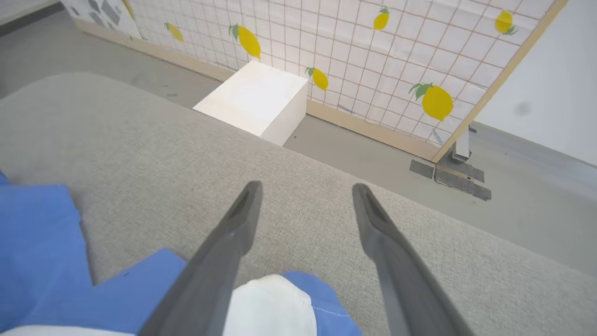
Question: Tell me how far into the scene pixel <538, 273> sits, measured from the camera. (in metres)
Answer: about 0.211 metres

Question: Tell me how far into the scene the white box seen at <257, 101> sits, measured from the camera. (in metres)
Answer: about 0.636 metres

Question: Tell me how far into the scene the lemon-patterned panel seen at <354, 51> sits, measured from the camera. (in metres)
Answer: about 0.573 metres

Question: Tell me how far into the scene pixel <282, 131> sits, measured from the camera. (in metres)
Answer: about 0.684 metres

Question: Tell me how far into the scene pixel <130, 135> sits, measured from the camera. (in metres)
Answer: about 0.279 metres

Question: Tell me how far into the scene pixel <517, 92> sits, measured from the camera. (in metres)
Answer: about 0.601 metres

